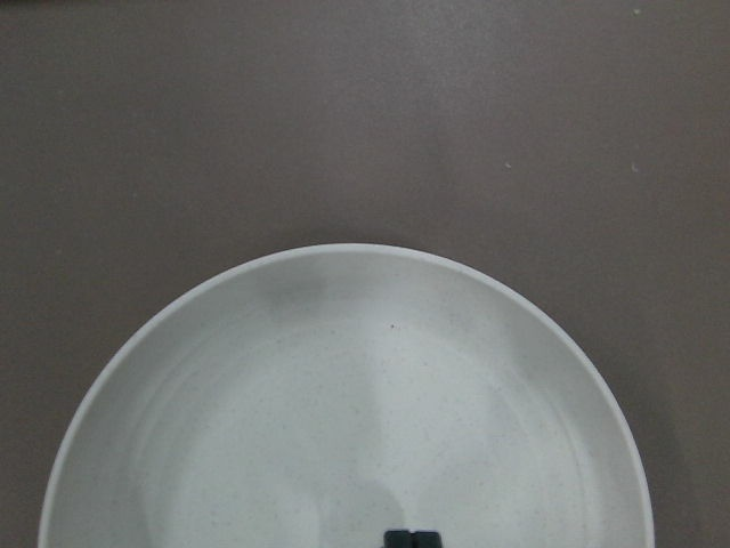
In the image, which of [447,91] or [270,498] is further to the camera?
[447,91]

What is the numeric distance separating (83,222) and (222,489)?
0.372 feet

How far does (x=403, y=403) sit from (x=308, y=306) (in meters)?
0.051

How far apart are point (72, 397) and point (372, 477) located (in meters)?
0.115

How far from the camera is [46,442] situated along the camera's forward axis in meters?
0.193

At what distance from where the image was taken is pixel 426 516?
19.4 cm

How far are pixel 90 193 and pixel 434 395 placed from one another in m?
0.153

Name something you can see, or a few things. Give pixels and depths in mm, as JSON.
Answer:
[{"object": "plate", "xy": [341, 376], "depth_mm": 197}]

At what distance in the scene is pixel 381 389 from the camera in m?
0.198

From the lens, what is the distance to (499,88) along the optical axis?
21.7cm

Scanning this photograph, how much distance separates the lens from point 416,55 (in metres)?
0.216

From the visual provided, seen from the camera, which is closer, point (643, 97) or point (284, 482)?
point (284, 482)

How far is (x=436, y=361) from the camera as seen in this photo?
0.653ft

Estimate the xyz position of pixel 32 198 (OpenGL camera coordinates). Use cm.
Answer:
(-12.8, 2.8, -20.2)

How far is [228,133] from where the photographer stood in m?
0.209

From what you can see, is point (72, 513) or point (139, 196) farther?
point (139, 196)

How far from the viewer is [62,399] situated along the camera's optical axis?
7.69 inches

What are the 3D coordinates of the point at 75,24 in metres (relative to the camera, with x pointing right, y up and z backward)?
(-0.116, 0.099, -0.209)
